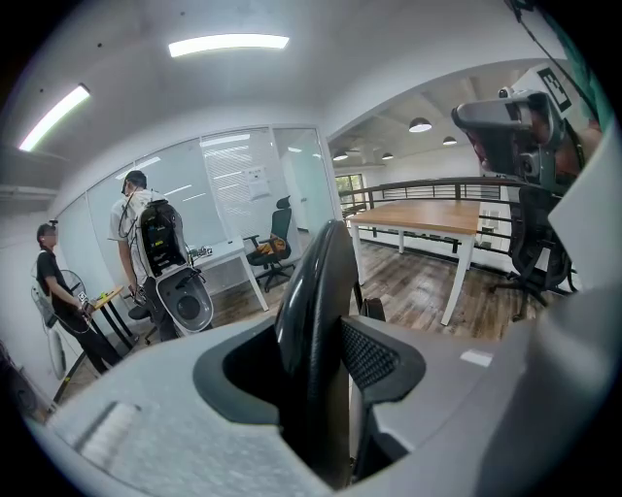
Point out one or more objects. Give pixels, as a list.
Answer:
- backrest [320, 291]

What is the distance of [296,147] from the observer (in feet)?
8.397

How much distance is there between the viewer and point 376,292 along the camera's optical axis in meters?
1.394

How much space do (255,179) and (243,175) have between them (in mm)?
193

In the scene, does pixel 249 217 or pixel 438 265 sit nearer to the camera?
pixel 438 265

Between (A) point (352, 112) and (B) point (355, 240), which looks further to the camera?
(A) point (352, 112)

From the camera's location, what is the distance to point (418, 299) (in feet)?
3.688

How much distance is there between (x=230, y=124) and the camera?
5.831ft

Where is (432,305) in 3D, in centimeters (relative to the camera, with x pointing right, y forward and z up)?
(107.4, 100.4, -53.7)

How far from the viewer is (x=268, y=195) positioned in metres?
2.287

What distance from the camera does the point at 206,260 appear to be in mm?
1201

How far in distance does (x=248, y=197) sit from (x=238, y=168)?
1.603 feet

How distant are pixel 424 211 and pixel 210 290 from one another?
299.4cm

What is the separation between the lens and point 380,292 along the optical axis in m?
1.373

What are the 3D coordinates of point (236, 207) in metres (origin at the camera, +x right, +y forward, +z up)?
(-1.129, 2.072, 0.571)

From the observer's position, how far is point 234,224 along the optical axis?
6.876 feet

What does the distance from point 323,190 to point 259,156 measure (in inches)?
56.92

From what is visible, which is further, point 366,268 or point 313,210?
point 313,210
